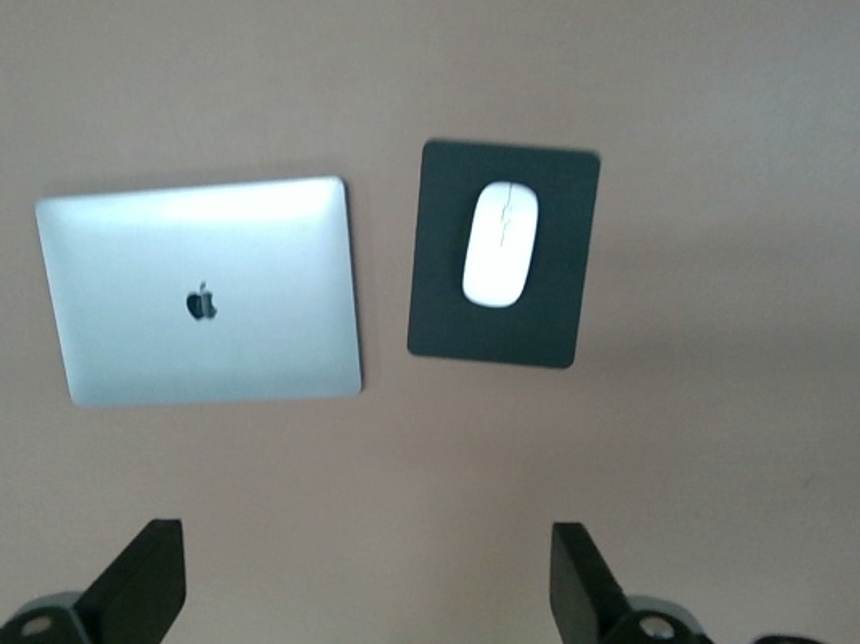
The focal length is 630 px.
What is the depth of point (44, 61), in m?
0.583
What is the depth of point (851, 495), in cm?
63.0
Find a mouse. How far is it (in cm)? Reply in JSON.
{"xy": [503, 234], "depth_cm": 56.9}
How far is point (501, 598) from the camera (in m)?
0.676
